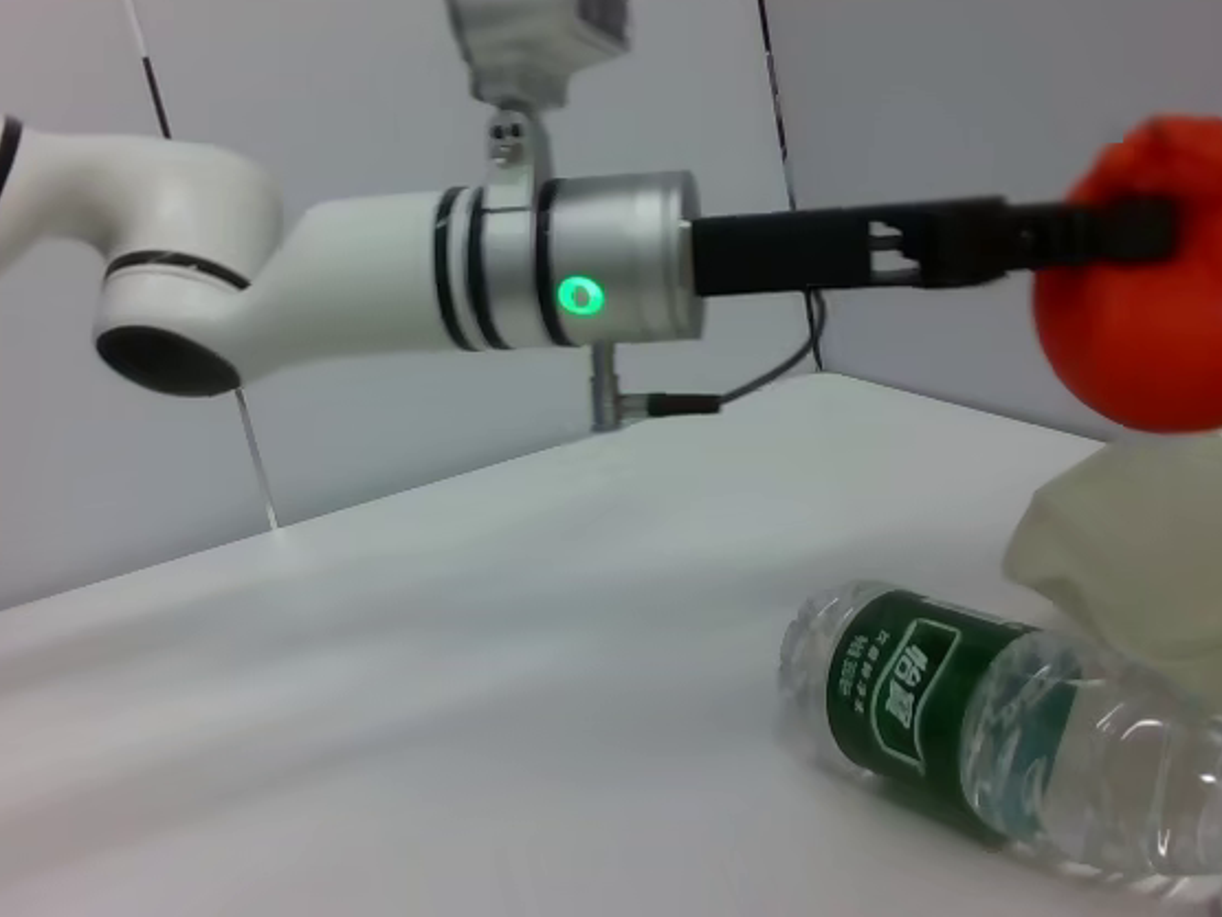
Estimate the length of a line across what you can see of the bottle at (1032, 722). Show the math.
Physical size ~ 5.9 cm
Endpoints: (1002, 836), (1057, 634)
Size in the image = sqrt((1057 - 1002)**2 + (836 - 634)**2) = 209 px
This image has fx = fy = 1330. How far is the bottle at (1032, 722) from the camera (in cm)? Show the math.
Depth = focal length * physical size / size in the image = 1330 * 5.9 / 209 = 37.5 cm
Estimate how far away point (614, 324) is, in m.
0.442
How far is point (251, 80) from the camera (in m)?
0.811
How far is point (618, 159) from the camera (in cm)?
89.8
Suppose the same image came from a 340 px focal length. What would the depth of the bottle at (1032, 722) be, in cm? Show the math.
Depth = focal length * physical size / size in the image = 340 * 5.9 / 209 = 9.6 cm
